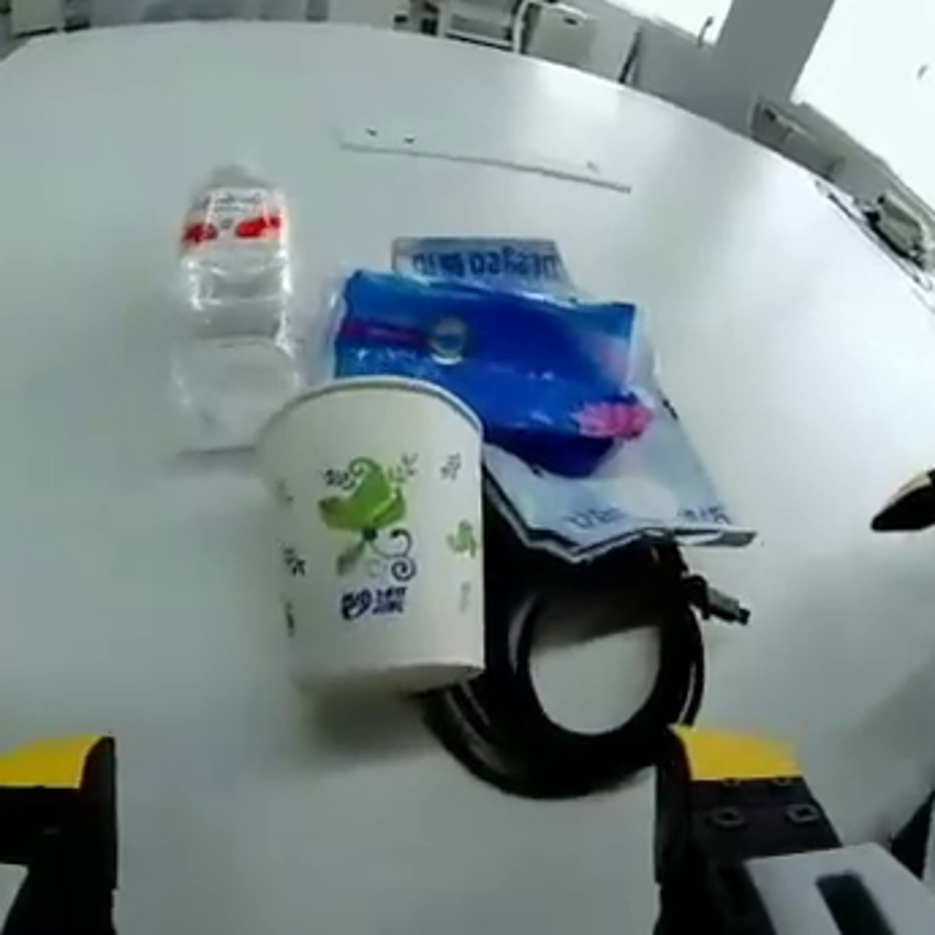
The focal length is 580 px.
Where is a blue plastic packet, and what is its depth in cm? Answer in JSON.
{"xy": [536, 360], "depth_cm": 23.2}
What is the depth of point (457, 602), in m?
0.148
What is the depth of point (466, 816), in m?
0.161
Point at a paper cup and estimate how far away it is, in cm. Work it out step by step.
Location: (373, 474)
Edges: (278, 538), (479, 533)
Apparent span = √((479 - 278)² + (538 - 533)²) = 201 px
Physical span ≈ 5.6 cm
Depth = focal length × physical span / apparent span = 580 × 5.6 / 201 = 16.2 cm
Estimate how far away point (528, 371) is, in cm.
23.0
